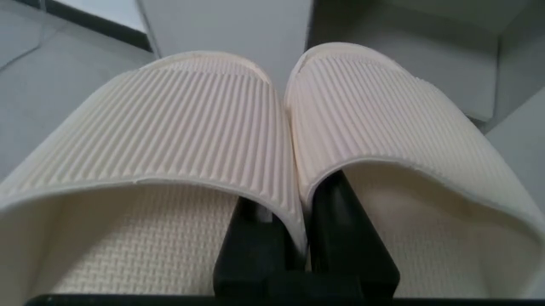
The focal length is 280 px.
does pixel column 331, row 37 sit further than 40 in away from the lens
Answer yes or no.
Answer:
no
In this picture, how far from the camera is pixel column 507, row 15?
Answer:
18 in
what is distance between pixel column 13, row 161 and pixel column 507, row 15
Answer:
45 in
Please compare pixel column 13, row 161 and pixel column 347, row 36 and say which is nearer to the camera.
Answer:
pixel column 347, row 36
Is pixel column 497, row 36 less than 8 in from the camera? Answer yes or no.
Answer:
no
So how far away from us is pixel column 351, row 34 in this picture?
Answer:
20 in
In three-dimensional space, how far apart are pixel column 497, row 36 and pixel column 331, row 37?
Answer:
11 in
